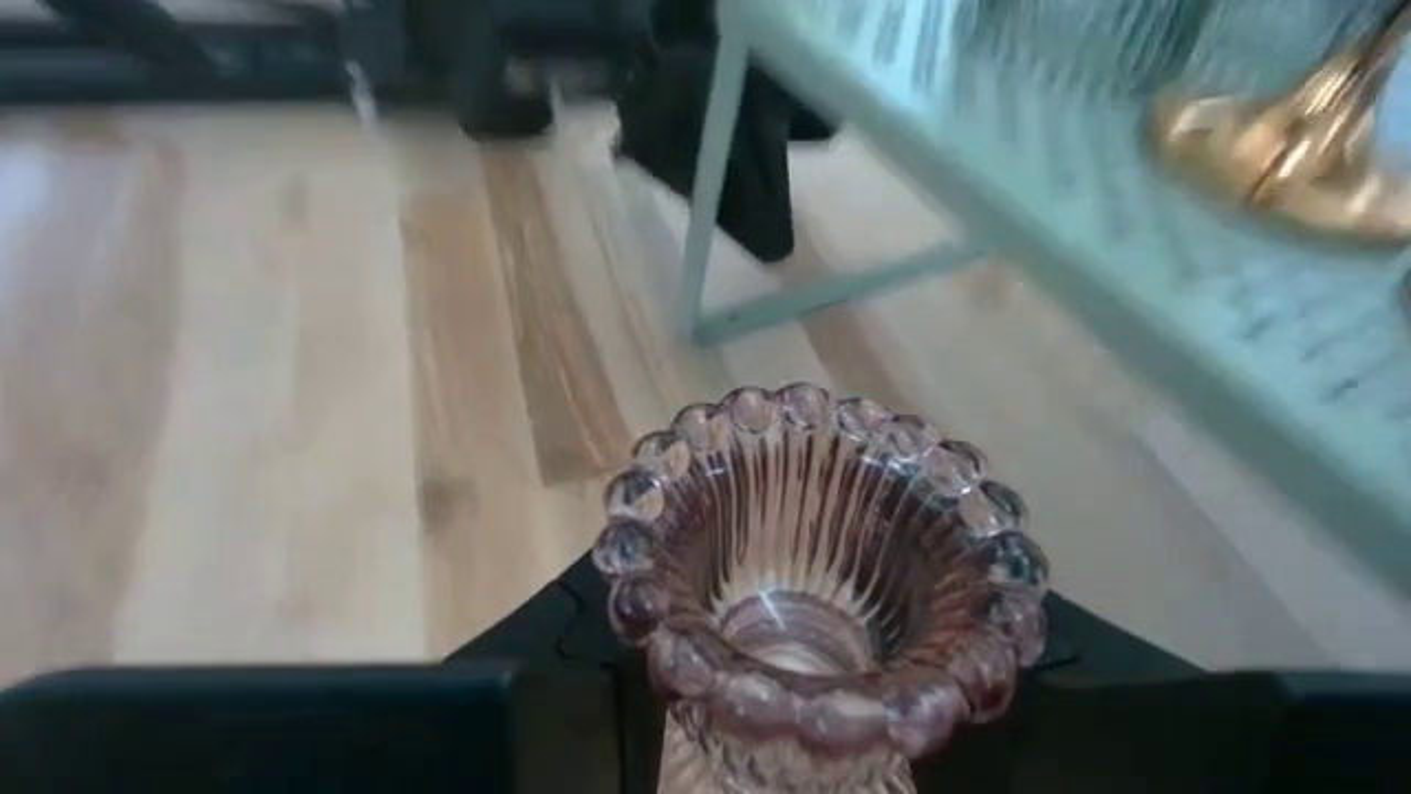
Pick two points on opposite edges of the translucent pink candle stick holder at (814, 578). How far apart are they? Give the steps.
Real span: about 4.4 cm
Opposite edges: (607, 588), (1048, 588)
Span in the image = 1048 - 607 = 441 px
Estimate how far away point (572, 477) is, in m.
0.26
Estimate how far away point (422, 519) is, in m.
0.24
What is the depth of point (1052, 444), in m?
0.30
